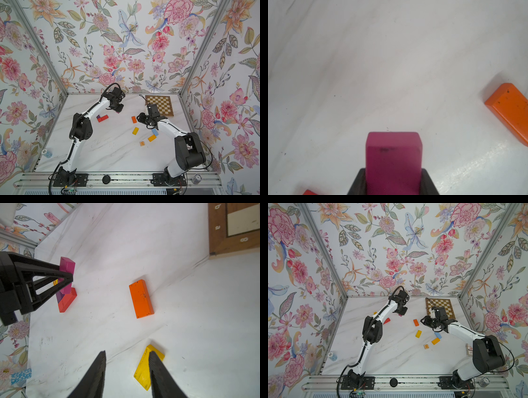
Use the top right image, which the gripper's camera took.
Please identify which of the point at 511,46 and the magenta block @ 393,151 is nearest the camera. the magenta block @ 393,151
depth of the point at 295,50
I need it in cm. 16.2 cm
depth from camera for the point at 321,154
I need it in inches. 6.9 in
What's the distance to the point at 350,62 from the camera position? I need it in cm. 16.5 cm
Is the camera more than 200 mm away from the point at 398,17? no
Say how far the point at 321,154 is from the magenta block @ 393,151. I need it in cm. 13.2 cm
